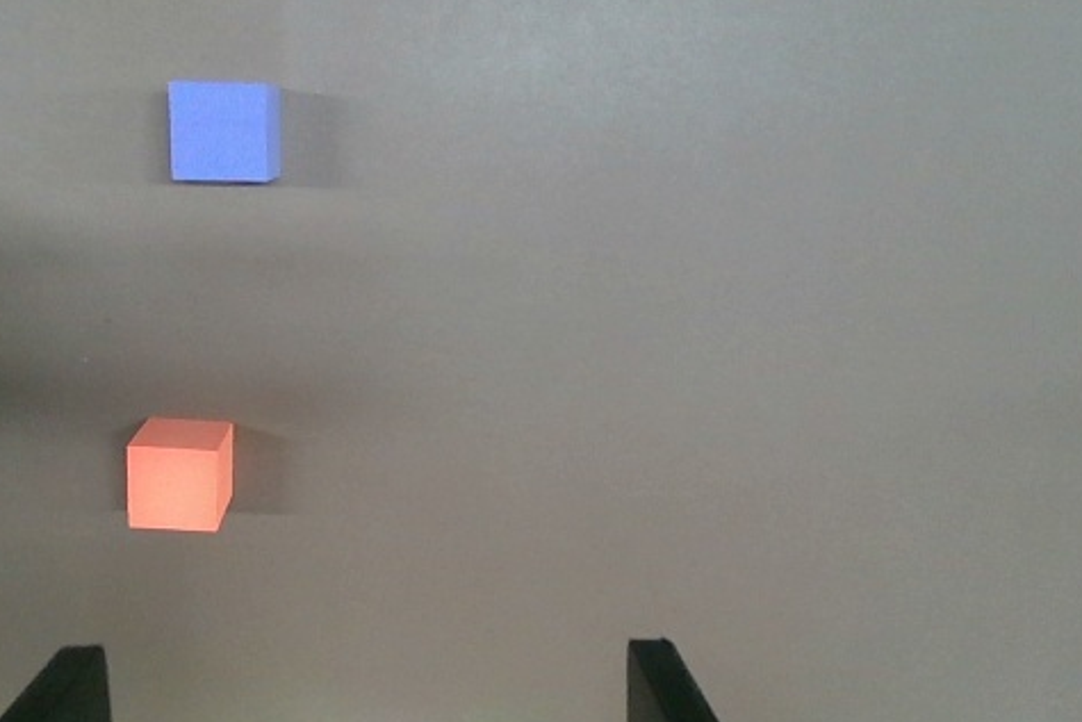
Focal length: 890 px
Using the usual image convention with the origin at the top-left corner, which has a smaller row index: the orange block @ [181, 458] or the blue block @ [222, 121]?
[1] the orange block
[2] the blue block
[2] the blue block
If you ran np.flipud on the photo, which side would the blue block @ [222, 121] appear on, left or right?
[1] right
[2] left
[2] left
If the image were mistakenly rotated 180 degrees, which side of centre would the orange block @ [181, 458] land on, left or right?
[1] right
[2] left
[1] right
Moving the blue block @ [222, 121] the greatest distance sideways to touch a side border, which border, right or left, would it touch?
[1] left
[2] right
[2] right
